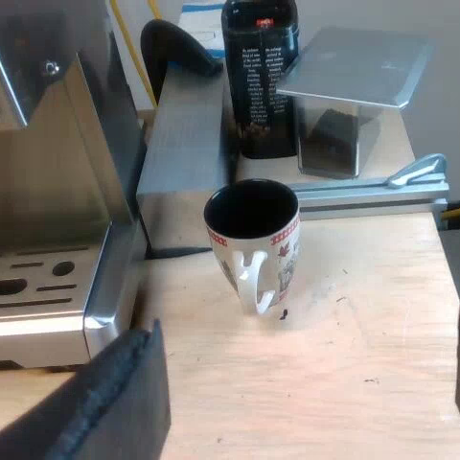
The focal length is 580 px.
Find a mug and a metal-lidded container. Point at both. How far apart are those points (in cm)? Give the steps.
Mug: pixel (254, 240), depth: about 47.1 cm
Metal-lidded container: pixel (353, 92), depth: about 59.9 cm
Offset in the image plane: about 17.6 cm
Depth offset = 59.9 - 47.1 = 12.8 cm
Straight-line distance = sqrt(offset in the image plane^2 + depth offset^2) = sqrt(17.6^2 + 12.8^2) = 21.8 cm
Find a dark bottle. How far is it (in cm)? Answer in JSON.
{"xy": [260, 76], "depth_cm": 64.1}
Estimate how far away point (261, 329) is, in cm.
53.1
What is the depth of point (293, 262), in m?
0.525
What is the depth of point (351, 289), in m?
0.561
